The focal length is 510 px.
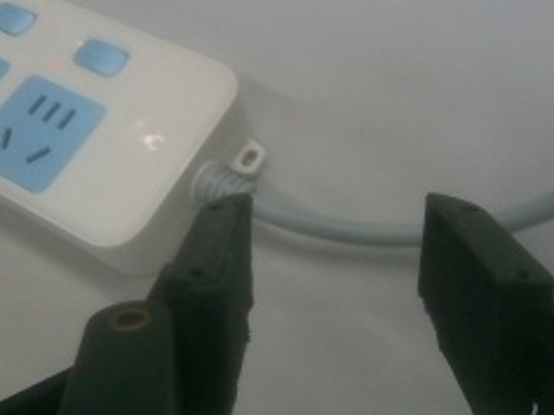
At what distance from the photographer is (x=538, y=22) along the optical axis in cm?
19.8

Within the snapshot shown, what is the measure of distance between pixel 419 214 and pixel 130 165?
0.094 meters

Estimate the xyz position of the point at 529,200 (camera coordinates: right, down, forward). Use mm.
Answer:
(85, -2, 169)

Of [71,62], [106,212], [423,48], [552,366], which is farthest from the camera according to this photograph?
[423,48]

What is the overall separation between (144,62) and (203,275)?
4.54 inches

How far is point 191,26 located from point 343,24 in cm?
6.3

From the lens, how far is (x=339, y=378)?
151mm

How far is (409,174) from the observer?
17.6 cm

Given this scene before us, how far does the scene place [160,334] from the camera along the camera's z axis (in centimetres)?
6.6

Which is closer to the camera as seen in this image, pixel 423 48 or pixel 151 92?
pixel 151 92

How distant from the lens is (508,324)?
0.229ft

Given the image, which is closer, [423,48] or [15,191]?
[15,191]

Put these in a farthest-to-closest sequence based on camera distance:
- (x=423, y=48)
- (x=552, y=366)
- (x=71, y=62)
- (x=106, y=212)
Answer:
(x=423, y=48), (x=71, y=62), (x=106, y=212), (x=552, y=366)

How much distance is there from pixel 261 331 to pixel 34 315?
7.5 cm

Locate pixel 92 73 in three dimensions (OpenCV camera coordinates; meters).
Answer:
(-0.060, -0.044, 0.169)

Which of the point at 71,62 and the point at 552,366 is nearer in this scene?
the point at 552,366

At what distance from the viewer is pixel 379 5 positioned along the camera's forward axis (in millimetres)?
208

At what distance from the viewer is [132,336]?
0.066 m

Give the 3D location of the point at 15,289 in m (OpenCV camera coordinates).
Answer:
(-0.087, 0.027, 0.172)

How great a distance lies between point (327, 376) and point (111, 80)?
115 mm

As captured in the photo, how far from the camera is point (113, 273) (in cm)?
17.2

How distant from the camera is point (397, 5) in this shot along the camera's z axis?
0.207 meters

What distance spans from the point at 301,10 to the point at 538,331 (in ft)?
0.571
